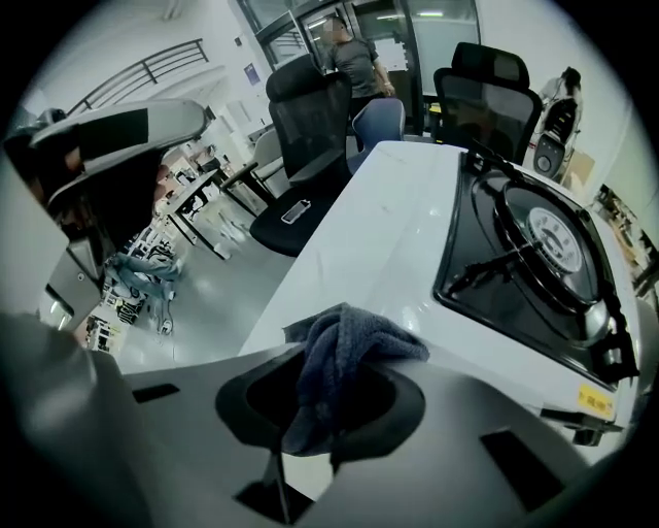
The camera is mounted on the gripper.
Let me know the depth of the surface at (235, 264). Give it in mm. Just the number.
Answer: 1496
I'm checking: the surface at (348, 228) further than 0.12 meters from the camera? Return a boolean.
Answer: True
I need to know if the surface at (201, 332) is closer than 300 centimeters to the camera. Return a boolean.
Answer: True
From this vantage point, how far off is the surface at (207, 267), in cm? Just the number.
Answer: 165.5
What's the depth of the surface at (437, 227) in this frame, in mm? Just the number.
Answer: 185
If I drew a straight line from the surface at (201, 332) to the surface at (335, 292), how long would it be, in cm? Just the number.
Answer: 168.6
